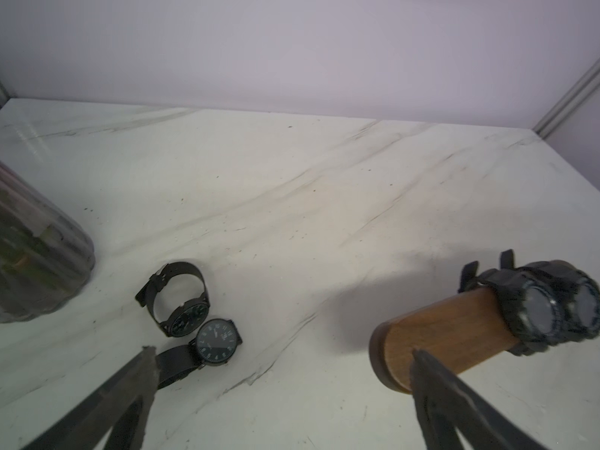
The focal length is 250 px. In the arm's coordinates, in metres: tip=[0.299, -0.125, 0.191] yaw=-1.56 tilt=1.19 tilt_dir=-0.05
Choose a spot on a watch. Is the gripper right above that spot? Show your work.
Watch: at (188, 314)
Going straight down, the gripper lands at: (257, 418)
Offset right in the picture ~ -0.072 m
Offset up in the picture ~ 0.073 m
Picture right, in the arm's axes = (cos(yaw), sin(yaw)) = (cos(-1.56), sin(-1.56)) = (0.011, -1.000)
Picture up, in the arm's axes = (-sin(yaw), cos(yaw)) = (1.000, 0.011)
Move = offset right * picture right + offset up * picture up = -0.072 * (0.011, -1.000) + 0.073 * (1.000, 0.011) = (0.072, 0.073) m
New position = tip + move = (0.299, -0.125) + (0.072, 0.073) = (0.371, -0.052) m
Distance to move = sqrt(0.072**2 + 0.073**2) = 0.103 m
Lined up (within 0.02 m)? 0.103 >= 0.02, so no
